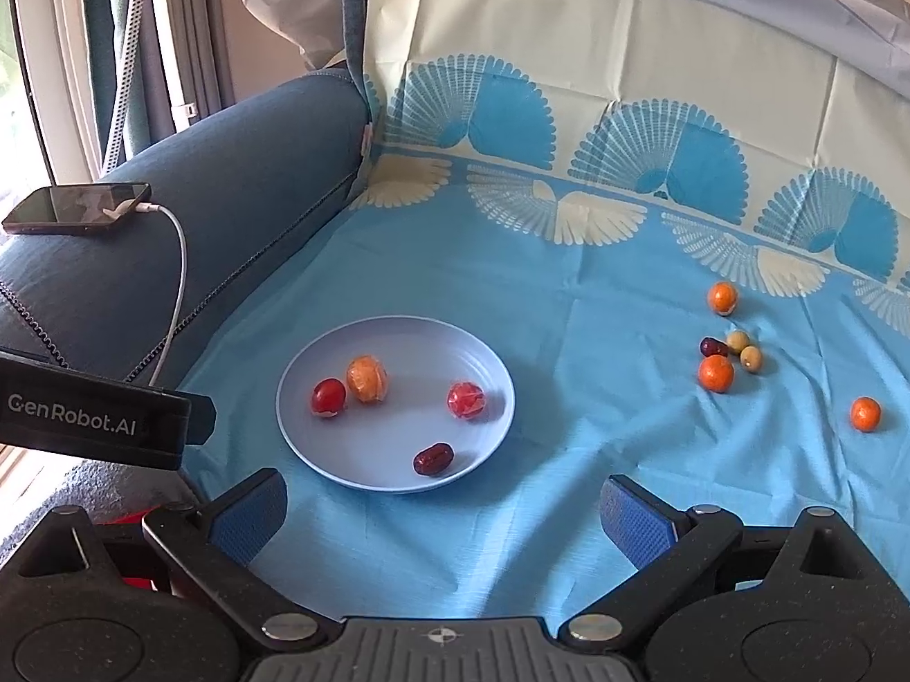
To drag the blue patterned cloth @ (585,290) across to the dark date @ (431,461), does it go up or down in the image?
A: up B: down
B
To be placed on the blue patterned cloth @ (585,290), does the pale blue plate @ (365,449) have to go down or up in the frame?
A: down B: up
B
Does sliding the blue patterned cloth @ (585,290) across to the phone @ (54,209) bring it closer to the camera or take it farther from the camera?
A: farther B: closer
B
